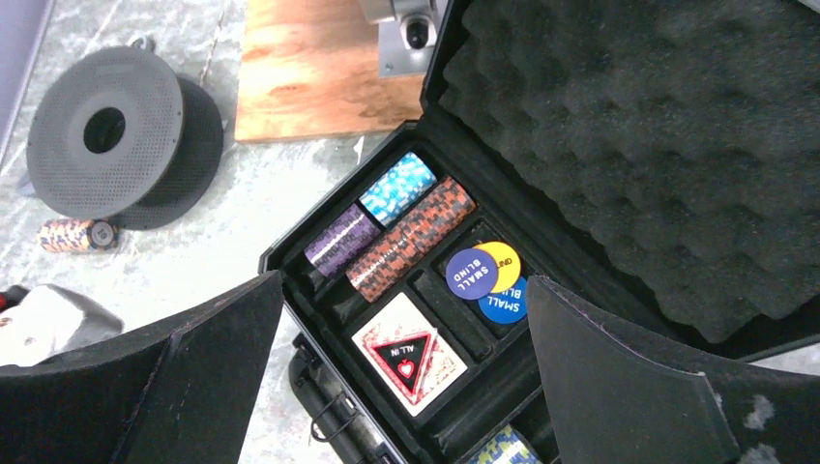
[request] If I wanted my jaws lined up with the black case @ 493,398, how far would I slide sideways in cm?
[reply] 7.3 to the right
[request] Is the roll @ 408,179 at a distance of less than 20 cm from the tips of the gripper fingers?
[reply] no
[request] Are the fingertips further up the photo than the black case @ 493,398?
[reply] yes
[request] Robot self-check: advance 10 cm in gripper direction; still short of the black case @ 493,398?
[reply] no
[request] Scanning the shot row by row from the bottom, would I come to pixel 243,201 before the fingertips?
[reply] no
